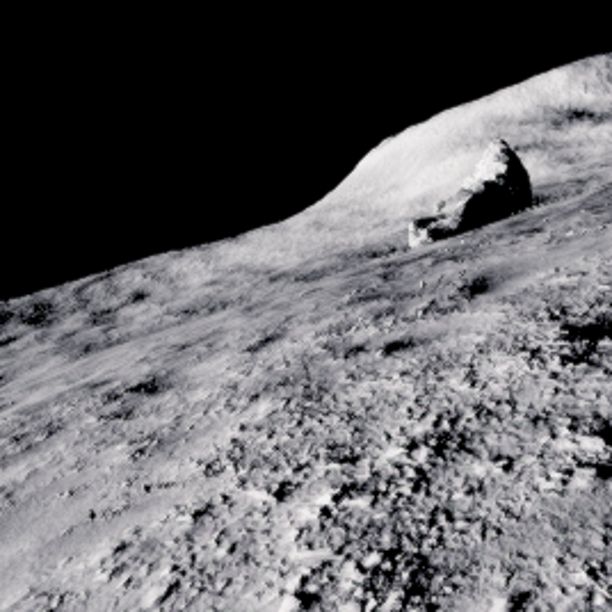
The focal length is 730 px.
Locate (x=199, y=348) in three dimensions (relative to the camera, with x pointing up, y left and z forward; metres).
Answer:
(-0.43, 1.07, 7.43)

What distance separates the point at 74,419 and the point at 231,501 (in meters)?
3.40

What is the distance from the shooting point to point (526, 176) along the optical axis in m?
38.7

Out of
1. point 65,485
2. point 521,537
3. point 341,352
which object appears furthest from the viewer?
point 341,352

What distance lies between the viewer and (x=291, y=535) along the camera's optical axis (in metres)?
1.94

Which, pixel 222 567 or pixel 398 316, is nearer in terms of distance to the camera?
pixel 222 567

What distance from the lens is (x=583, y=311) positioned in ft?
10.6

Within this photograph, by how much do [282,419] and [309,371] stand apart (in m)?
0.91

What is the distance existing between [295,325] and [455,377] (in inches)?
145

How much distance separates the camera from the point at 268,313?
9.18m

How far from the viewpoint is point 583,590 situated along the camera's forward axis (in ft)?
4.13

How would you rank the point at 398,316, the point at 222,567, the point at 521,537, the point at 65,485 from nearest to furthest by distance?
1. the point at 521,537
2. the point at 222,567
3. the point at 65,485
4. the point at 398,316

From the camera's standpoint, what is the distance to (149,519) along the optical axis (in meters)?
2.50

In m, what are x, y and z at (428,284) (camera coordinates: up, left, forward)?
(0.18, -1.04, 6.17)

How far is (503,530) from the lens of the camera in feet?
5.11

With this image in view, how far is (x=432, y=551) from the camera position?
5.18 feet

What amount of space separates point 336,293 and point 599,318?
18.9 feet

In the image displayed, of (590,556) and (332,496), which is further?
(332,496)

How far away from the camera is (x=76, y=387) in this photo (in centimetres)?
793

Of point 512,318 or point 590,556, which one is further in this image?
point 512,318

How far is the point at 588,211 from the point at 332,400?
663cm

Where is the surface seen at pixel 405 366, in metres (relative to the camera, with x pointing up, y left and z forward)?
(-0.28, -0.47, 3.40)

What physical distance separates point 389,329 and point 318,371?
0.54 metres
